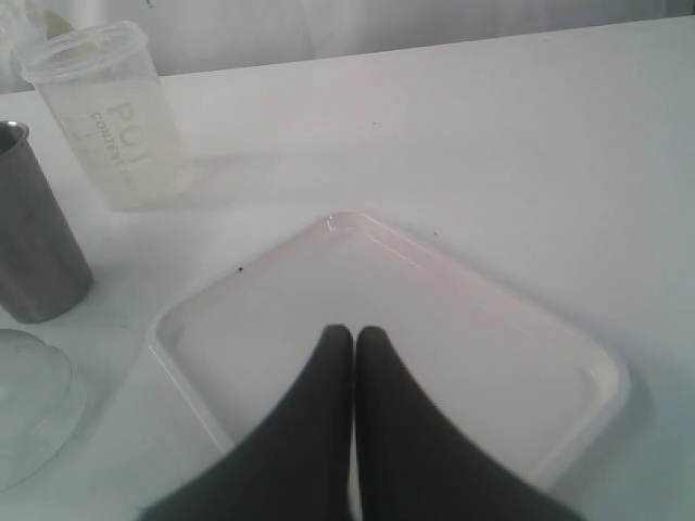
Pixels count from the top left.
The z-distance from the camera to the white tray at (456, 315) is 33 cm.
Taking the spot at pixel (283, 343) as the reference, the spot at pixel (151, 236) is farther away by 13 cm.
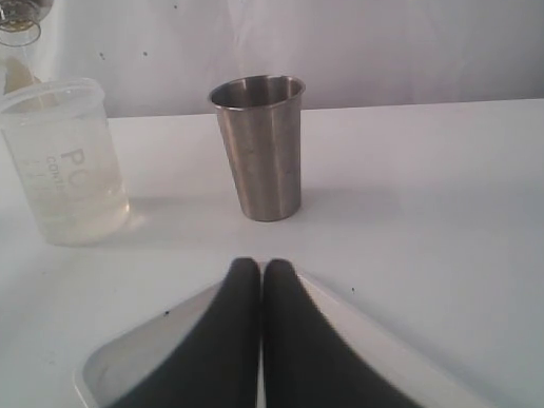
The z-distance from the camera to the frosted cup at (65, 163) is 46 cm.
